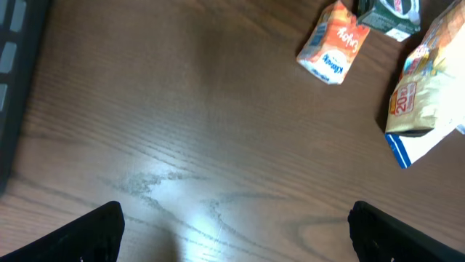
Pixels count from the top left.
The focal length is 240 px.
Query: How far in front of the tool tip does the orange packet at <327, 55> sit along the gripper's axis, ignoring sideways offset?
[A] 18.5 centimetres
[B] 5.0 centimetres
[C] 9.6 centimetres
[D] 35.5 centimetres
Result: [A]
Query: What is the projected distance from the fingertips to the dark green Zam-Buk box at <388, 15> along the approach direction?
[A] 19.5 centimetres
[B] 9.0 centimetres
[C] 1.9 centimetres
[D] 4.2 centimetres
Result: [A]
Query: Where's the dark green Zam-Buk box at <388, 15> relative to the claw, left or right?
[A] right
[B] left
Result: [A]
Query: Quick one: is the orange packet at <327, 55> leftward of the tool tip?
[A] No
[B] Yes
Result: [A]
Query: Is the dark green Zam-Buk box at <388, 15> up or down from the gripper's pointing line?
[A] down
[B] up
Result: [B]
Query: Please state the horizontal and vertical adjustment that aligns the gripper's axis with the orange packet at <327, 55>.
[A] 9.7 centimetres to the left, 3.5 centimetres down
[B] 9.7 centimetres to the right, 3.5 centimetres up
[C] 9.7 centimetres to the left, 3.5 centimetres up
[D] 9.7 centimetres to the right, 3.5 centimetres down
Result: [B]
